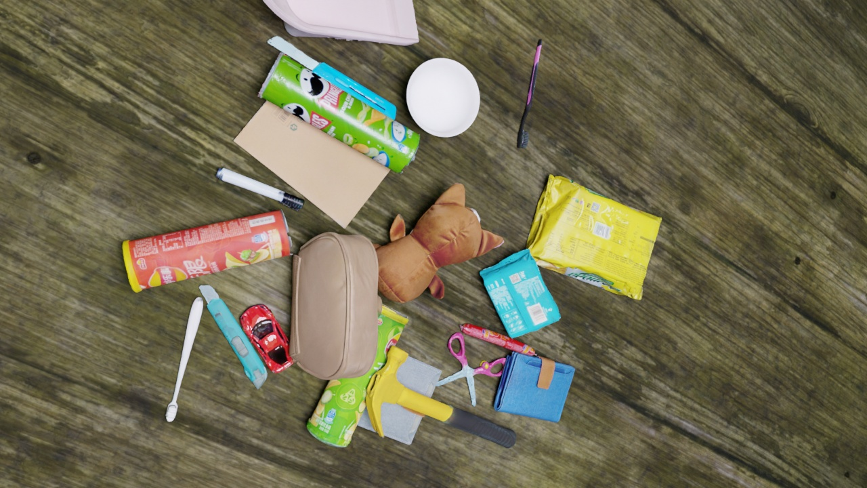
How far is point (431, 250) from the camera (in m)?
0.887
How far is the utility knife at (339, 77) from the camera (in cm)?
93.8
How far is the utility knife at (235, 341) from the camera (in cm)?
90.9
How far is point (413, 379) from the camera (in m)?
0.968
